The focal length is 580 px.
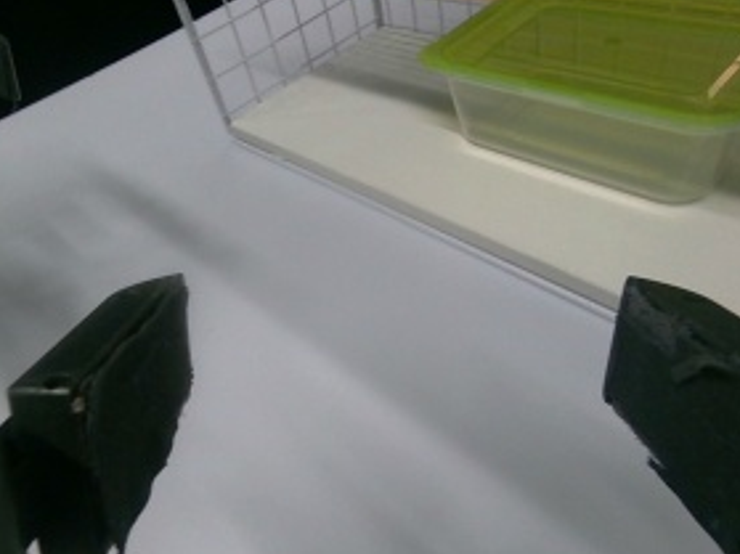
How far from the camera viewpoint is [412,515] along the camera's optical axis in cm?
19.4

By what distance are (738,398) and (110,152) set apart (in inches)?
16.83

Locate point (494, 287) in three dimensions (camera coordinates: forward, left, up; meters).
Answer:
(0.261, -0.055, -0.005)

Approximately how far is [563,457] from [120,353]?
0.573 feet

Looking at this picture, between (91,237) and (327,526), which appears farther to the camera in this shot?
(91,237)

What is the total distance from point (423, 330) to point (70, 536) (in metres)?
0.195

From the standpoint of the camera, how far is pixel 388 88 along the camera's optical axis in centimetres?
37.5

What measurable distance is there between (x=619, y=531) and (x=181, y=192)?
29.7 cm

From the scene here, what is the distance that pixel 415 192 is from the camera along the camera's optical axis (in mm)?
297

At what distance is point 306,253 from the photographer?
299mm

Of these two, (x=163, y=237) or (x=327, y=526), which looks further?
(x=163, y=237)

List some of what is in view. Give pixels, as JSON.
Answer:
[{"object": "green lid", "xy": [640, 80]}]

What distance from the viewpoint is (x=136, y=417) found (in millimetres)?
70

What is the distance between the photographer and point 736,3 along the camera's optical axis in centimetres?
27.1

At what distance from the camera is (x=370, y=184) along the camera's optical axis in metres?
0.308

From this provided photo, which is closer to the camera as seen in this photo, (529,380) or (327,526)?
(327,526)

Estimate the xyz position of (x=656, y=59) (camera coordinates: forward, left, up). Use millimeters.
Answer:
(292, -141, 108)

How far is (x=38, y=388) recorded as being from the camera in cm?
5.8
